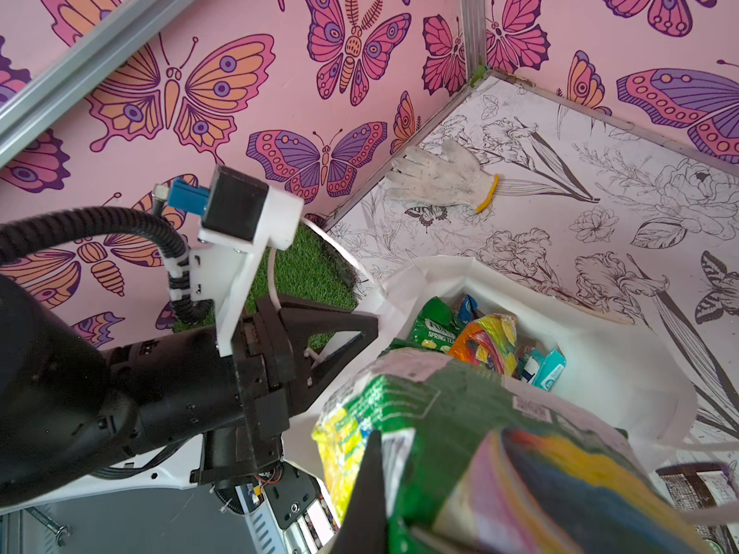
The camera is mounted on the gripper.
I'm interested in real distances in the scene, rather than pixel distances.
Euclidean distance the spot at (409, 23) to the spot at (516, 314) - 53.4 cm
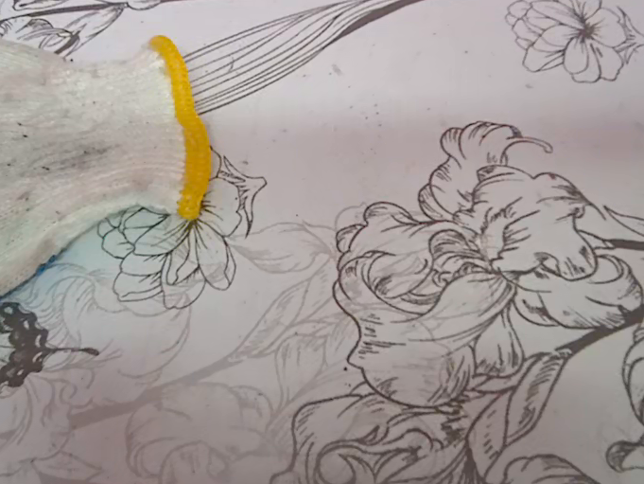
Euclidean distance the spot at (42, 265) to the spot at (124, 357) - 4.1 cm
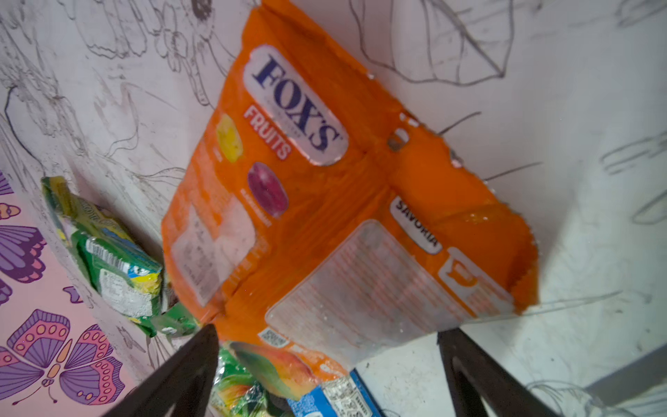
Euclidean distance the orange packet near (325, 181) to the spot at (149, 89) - 13.1 cm
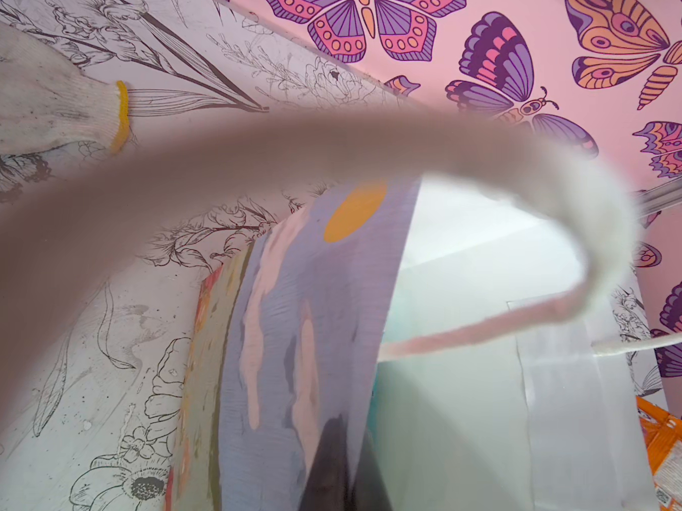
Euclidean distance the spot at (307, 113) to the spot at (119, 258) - 28.2 cm
